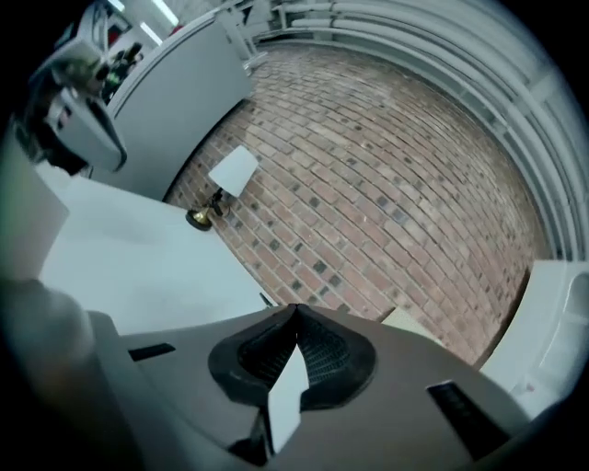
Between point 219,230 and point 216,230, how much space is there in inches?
0.74

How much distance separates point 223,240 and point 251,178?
1.089 ft

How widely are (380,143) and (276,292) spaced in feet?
2.62

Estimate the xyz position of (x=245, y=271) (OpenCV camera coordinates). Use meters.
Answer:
(-0.216, 0.159, 0.564)

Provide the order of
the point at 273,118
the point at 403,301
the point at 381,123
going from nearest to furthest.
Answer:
the point at 403,301, the point at 381,123, the point at 273,118

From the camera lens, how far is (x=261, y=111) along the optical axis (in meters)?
0.66

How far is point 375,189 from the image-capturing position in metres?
0.49

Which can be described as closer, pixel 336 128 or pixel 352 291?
pixel 352 291

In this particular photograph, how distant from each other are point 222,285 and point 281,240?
0.907ft

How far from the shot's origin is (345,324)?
69mm

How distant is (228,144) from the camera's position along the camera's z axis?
68.4 centimetres

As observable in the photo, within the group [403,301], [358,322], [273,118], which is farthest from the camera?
[273,118]

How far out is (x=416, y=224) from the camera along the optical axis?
1.459ft

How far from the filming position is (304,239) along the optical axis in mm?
541

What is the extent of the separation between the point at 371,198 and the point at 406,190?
0.527ft

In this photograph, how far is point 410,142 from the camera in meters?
0.47

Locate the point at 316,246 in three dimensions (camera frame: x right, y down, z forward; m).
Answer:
(0.078, 0.047, 0.528)

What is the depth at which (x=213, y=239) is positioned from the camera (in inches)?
22.72

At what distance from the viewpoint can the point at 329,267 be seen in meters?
0.51

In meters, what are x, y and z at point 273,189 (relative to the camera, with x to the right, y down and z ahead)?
(-0.096, -0.197, 0.589)

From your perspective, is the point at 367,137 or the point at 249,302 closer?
the point at 249,302

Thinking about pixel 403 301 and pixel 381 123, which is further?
pixel 381 123
